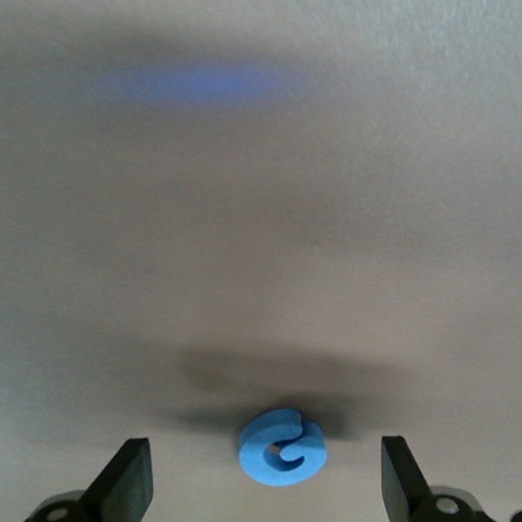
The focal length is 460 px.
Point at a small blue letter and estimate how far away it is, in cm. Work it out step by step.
Pixel: (281, 447)
Edge pixels: (239, 454), (325, 440)
Size in the image = √((325 - 239)² + (454 - 440)²) = 87 px
Real size ≈ 3.2 cm
Depth = focal length × real size / size in the image = 460 × 3.2 / 87 = 16.9 cm
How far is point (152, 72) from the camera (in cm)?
11.5
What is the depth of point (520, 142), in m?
0.128
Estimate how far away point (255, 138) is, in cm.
12.4
